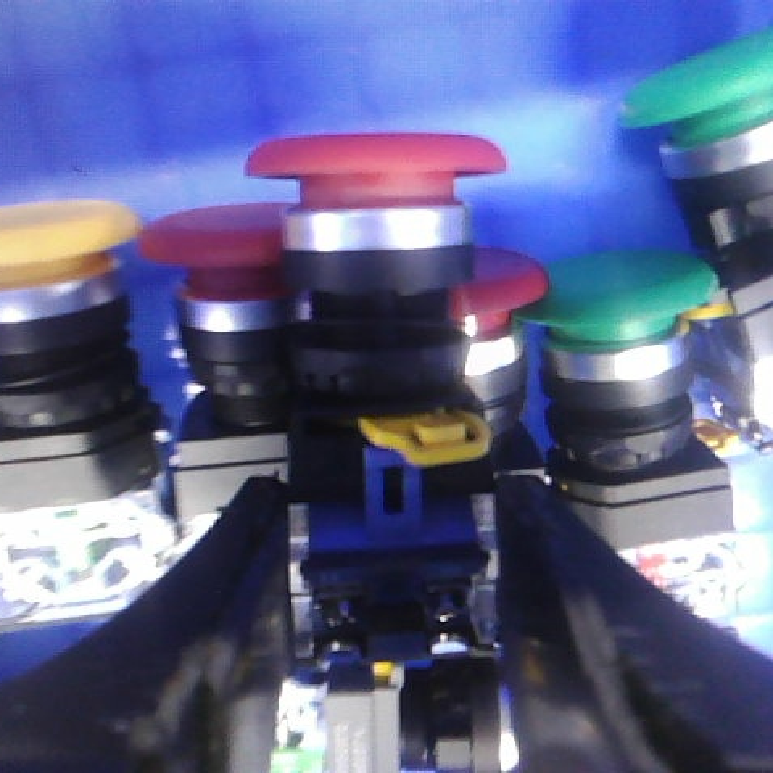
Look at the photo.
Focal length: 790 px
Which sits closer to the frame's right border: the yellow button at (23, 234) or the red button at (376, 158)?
the red button
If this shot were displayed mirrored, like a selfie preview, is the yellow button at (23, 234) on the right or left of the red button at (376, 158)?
right
